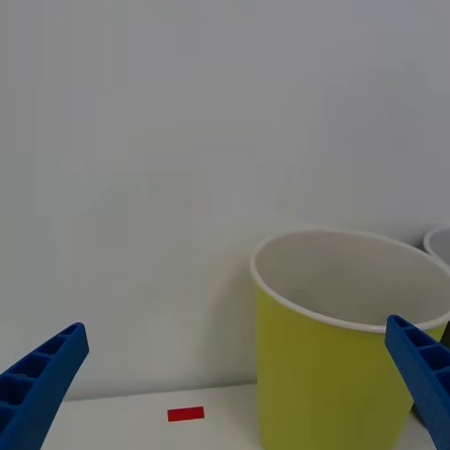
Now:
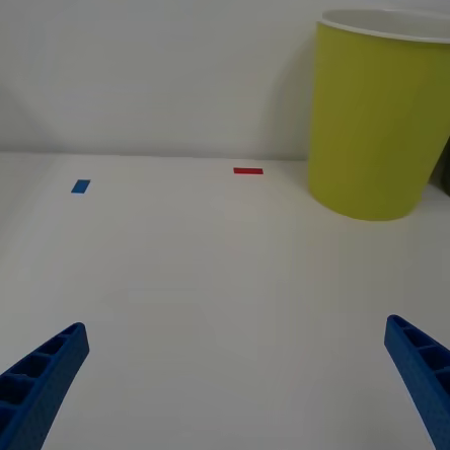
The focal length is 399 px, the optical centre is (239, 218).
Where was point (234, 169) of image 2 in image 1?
[169, 413]
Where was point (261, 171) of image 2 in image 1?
[202, 413]
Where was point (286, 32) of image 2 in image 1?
[220, 257]
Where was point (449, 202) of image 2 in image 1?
[425, 434]
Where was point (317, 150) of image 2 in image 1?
[269, 408]
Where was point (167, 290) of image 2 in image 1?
out of view
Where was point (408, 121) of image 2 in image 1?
[377, 398]
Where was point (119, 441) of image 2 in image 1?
out of view
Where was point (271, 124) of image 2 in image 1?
[210, 347]
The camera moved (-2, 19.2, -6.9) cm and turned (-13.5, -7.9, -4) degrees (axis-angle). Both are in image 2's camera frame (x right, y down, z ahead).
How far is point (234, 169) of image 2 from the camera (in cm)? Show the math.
Match in image 1: (169, 413)
Lens distortion: small
Corrected for the turn = (169, 413) rotated by (13.5, 7.9, 4) degrees = (219, 302)
Disparity in y = 302 - 169 = 133 px
Pixels from centre = 302 - 218 = 84 px
Depth = (focal length * move down - pixels from centre * move ahead) / disparity = (399 * 19.2 - 84 * (-6.9)) / 133 = (7660.8 - (-579.6)) / 133 = 8240.4 / 133 = 62.0 cm
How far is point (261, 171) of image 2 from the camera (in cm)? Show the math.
Match in image 1: (202, 413)
Lens distortion: small
Corrected for the turn = (202, 413) rotated by (13.5, 7.9, 4) degrees = (249, 305)
Disparity in y = 305 - 171 = 134 px
Pixels from centre = 305 - 218 = 87 px
Depth = (focal length * move down - pixels from centre * move ahead) / disparity = (399 * 19.2 - 87 * (-6.9)) / 134 = (7660.8 - (-600.3)) / 134 = 8261.1 / 134 = 61.7 cm
